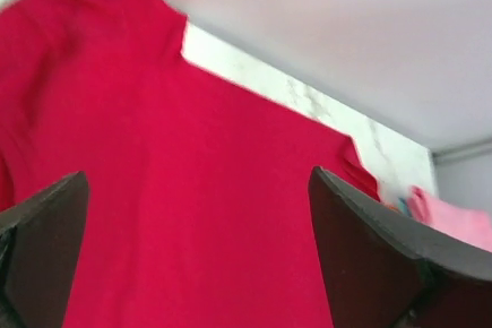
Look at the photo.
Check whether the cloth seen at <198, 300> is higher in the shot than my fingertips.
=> No.
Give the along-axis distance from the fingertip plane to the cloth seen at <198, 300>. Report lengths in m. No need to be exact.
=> Around 0.07 m to go.
